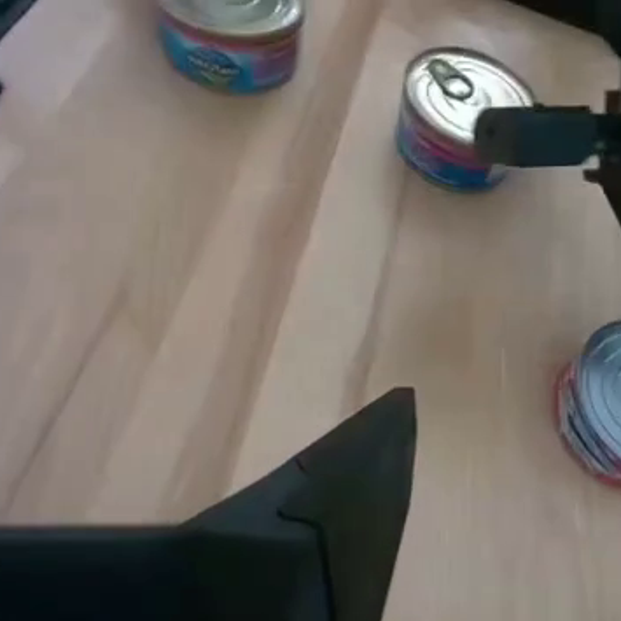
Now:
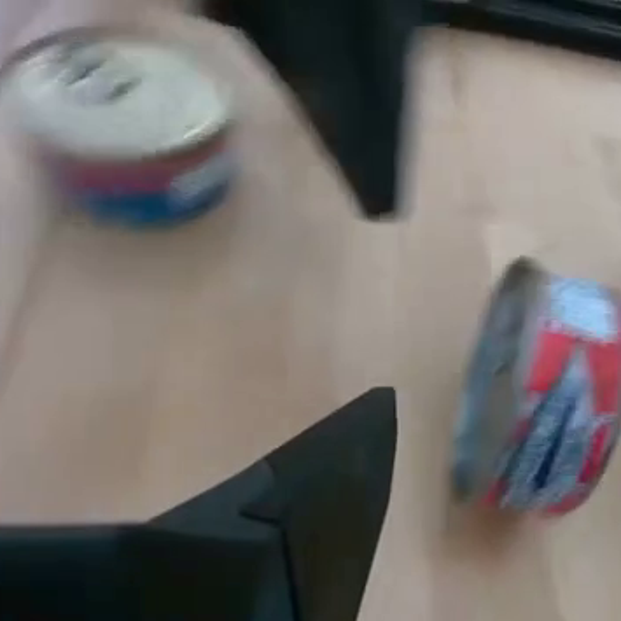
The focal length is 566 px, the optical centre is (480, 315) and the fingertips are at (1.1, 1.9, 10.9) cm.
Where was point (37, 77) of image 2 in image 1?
[424, 72]
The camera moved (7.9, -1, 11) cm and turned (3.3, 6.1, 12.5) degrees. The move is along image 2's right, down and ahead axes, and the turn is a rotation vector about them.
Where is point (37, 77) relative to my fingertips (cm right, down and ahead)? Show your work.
Match in image 1: (424, 72)
Lens distortion: small
Corrected for the turn = (424, 72) rotated by (-3.3, -6.1, -12.5) degrees = (317, 129)
Shift in x = 317 - 37 = 280 px
Pixels from centre = 317 - 480 = -163 px
Depth = (focal length · move right - pixels from centre · move ahead) / shift = (566 · 7.9 - (-163) · 11) / 280 = (4471.4 - (-1793)) / 280 = 6264.4 / 280 = 22.4 cm
Right of the camera ≈ -17.8 cm
Down from the camera ≈ -9.5 cm
Offset = (right, down, depth) - fingertips = (-17.8, -9.5, 22.4) - (1.1, 1.9, 10.9) = (-18.9, -11.4, 11.5) cm
If I closed now, would that point be between the fingertips? no
